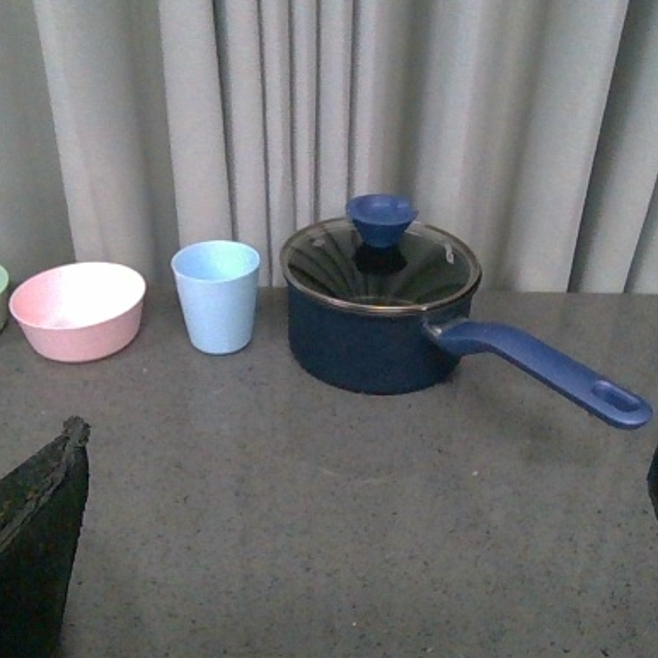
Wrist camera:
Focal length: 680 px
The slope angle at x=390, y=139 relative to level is 87 deg.
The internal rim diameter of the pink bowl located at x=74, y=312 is 0.110 m.
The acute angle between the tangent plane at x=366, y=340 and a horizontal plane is 85 deg.
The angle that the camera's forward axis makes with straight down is 59 deg.
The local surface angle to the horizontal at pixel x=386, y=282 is 3 deg.
